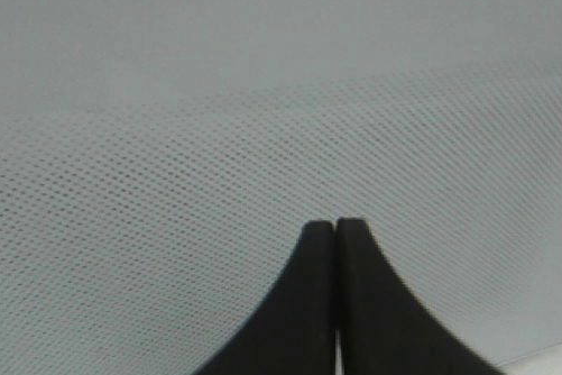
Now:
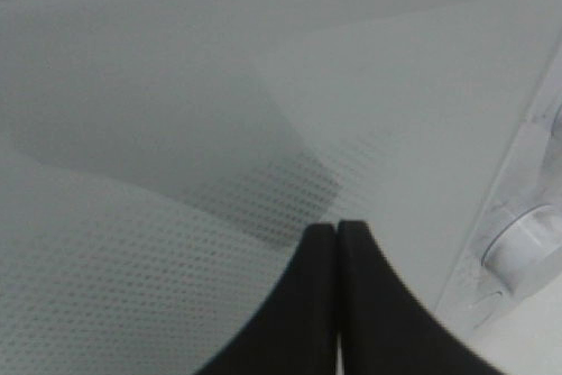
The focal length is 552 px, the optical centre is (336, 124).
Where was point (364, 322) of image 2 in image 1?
on the gripper
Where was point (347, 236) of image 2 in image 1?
on the gripper
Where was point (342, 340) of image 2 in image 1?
on the gripper
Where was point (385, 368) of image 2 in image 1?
on the gripper
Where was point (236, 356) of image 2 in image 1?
on the gripper
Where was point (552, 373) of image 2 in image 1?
out of view
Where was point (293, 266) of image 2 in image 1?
on the gripper
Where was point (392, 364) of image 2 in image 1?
on the gripper
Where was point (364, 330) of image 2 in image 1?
on the gripper
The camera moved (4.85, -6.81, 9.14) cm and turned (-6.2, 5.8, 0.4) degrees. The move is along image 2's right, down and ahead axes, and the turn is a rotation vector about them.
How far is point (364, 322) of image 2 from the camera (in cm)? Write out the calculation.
Match in image 1: it moves with the camera, so can't triangulate
Estimated depth ≈ 7.9 cm
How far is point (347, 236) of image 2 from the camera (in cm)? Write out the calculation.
Match in image 1: it moves with the camera, so can't triangulate
Estimated depth ≈ 10.7 cm
